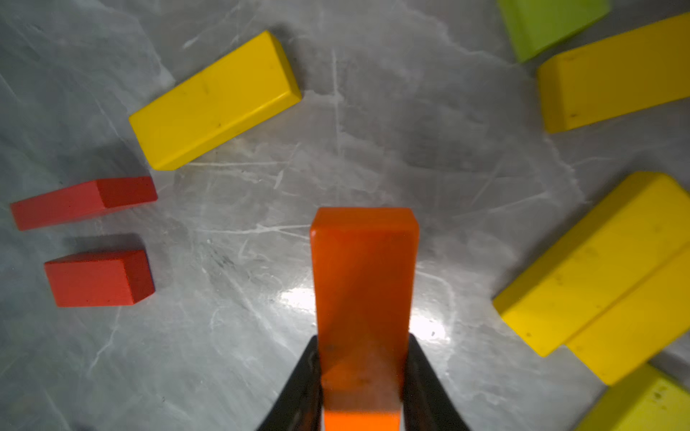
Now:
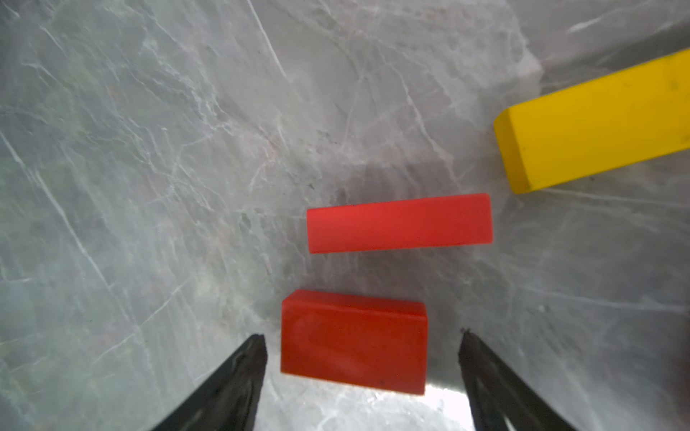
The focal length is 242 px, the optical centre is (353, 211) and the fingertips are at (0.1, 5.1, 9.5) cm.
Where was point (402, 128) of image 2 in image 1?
[103, 133]
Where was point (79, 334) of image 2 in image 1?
out of view
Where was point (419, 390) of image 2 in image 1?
[130, 302]
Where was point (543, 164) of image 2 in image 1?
[156, 151]
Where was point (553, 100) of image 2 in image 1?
[151, 108]
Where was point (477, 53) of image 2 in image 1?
[133, 70]
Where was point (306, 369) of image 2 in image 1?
[68, 302]
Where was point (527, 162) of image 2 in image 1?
[145, 151]
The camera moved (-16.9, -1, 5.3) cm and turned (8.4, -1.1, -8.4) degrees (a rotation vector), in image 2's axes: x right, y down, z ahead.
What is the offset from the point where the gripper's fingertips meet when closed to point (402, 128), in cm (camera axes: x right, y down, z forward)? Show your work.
Match in image 1: (103, 133)
Lens distortion: small
With the camera's turn undone = (103, 133) rotated by (-8.4, 1.1, 8.4) degrees = (134, 139)
Parallax in x = 134 - 402 = -268 px
Pixels from centre = 134 - 353 = -219 px
Depth = (focal length * move right - pixels from centre * move ahead) / parallax = (242 * (-16.9) - (-219) * 5.3) / (-268) = (-4089.8 - (-1160.7)) / (-268) = -2929.1 / (-268) = 10.9 cm
Right of the camera: about 2.2 cm
Down from the camera: about -3.5 cm
Offset = (right, down, depth) - fingertips = (2.2, -3.5, 10.9) - (0.1, 5.1, 9.5) = (2.1, -8.6, 1.4) cm
Would closing now pinch that exact spot? no
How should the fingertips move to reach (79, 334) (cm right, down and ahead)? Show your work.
Match in image 1: out of view, so can't triangulate
Estimated depth: about 13.7 cm
Right of the camera: about -15.6 cm
Down from the camera: about 6.5 cm
Offset = (right, down, depth) - fingertips = (-15.6, 6.5, 13.7) - (0.1, 5.1, 9.5) = (-15.7, 1.4, 4.2) cm
Would closing now pinch that exact spot? no
